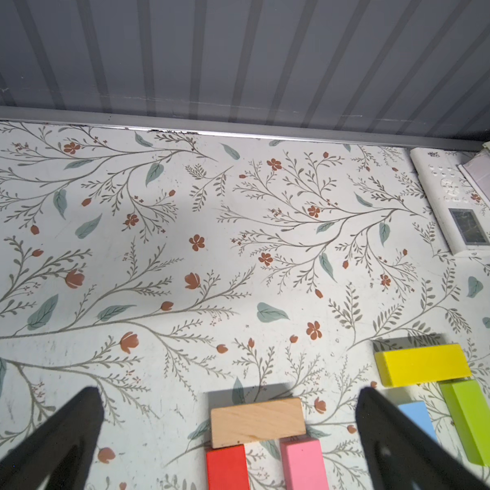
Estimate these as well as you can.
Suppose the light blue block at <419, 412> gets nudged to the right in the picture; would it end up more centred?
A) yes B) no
B
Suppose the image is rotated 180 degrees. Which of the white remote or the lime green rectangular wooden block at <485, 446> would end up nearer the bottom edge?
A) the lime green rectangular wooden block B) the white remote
B
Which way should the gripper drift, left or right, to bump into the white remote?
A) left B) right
B
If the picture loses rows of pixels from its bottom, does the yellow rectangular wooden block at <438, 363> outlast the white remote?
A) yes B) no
B
